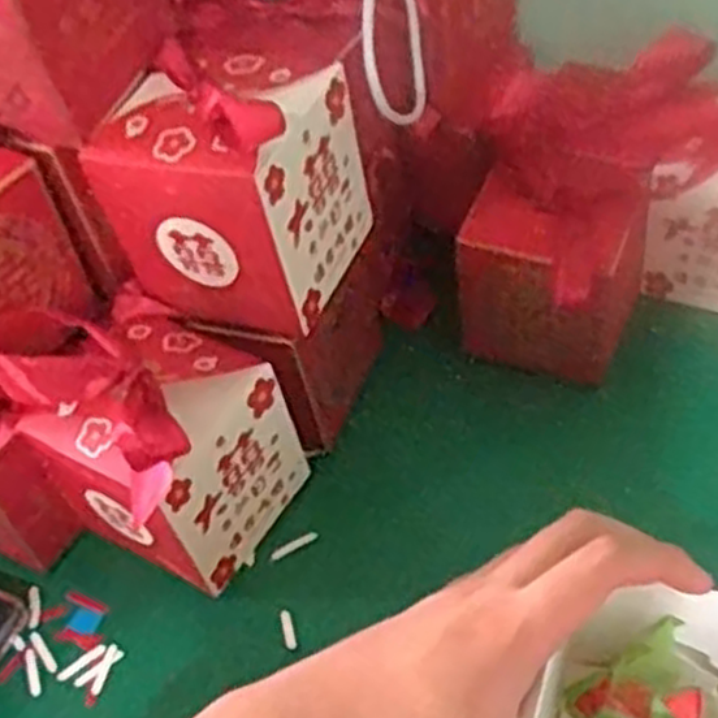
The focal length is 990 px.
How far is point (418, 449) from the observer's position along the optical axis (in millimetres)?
500

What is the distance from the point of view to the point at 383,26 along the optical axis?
19.25 inches

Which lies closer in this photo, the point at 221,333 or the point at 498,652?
the point at 498,652

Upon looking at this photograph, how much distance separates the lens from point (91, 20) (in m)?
0.419

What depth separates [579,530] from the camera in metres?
0.351

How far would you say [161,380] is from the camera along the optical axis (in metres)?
0.437

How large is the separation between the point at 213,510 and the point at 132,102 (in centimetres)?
17.8

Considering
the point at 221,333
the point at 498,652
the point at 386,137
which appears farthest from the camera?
the point at 386,137

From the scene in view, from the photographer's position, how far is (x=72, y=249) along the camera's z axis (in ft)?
1.535

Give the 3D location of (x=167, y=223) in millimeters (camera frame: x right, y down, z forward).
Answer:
(-79, -55, 438)

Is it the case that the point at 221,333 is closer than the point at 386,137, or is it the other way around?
the point at 221,333

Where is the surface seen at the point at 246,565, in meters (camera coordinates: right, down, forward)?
(-0.054, 0.101, 0.478)

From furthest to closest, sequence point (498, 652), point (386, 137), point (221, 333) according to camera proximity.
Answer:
point (386, 137), point (221, 333), point (498, 652)

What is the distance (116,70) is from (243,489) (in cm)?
18.4

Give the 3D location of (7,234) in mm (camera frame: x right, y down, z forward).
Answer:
(-143, -48, 435)

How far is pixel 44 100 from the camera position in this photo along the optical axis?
0.427m

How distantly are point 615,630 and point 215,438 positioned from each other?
188mm

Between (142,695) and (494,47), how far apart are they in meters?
0.382

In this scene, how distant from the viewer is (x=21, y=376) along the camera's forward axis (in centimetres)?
43.9

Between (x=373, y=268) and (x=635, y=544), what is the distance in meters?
0.239

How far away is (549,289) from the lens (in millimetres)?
509

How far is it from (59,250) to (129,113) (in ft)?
0.227
